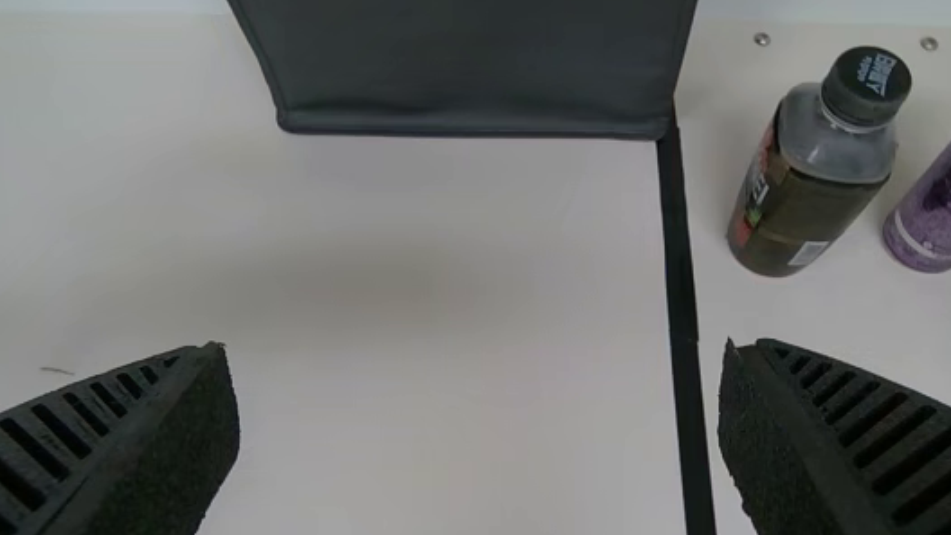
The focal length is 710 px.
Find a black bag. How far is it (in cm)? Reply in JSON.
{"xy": [402, 9], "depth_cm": 44.6}
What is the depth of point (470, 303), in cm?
48.3
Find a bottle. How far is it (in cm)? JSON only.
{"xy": [825, 154], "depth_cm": 38.2}
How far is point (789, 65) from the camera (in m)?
0.585
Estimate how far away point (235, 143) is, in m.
0.537
